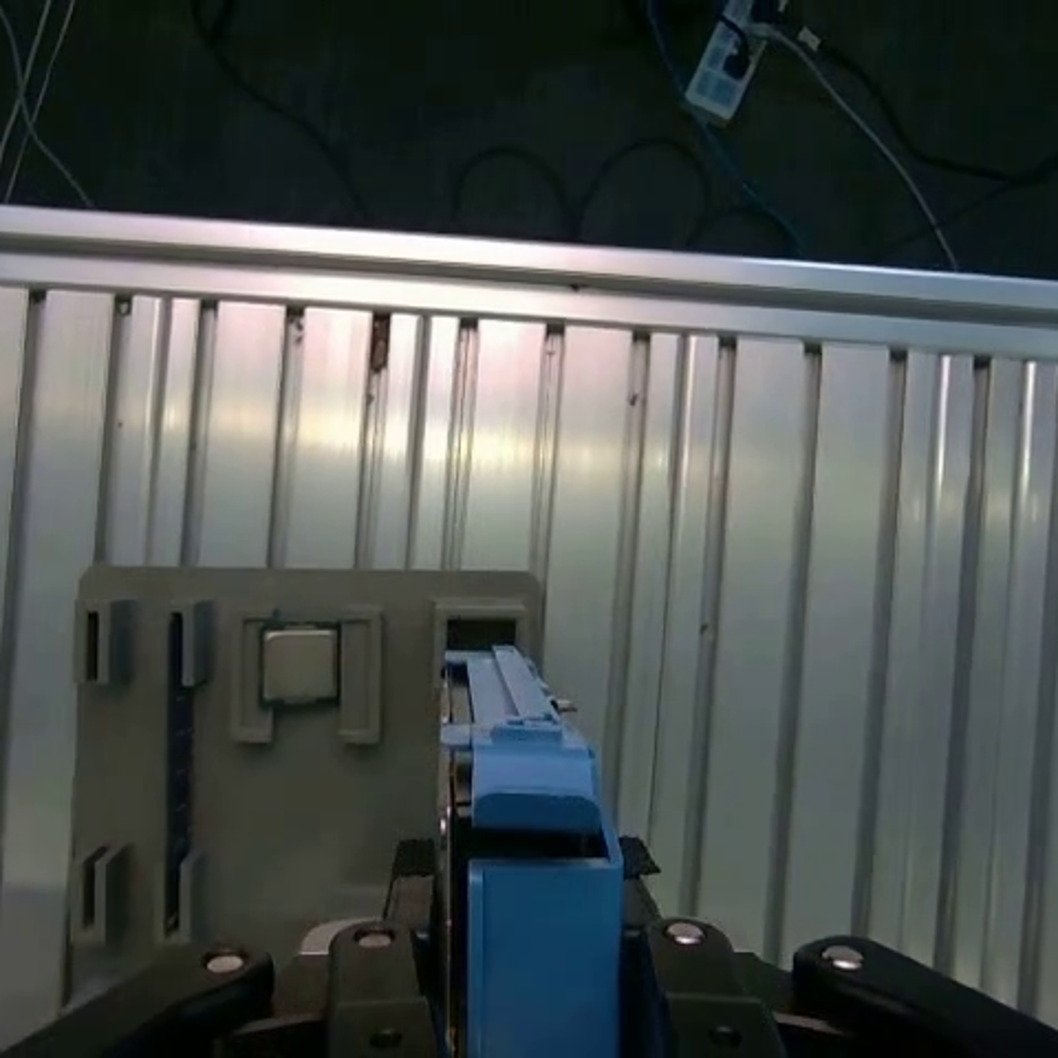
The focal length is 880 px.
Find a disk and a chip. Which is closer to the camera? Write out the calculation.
Disk: at (527, 882), depth: about 11.8 cm
Chip: at (296, 662), depth: about 38.1 cm
Comparison: 11.8 < 38.1
Closer to the camera: disk
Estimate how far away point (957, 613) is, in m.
0.40
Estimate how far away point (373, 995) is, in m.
0.10
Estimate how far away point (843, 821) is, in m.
0.40
